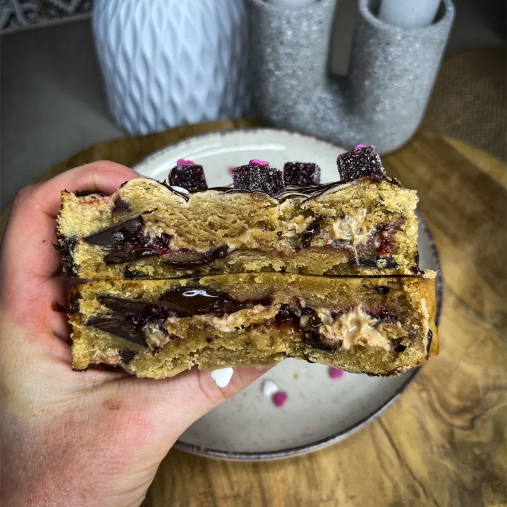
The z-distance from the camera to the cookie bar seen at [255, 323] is 20.3 cm.
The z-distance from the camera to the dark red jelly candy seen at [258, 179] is 20.8 cm.
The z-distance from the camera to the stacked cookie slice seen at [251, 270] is 20.7 cm.
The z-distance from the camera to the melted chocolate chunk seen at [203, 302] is 20.3 cm.
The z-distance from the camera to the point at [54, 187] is 22.9 cm.
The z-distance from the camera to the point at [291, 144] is 30.7 cm.
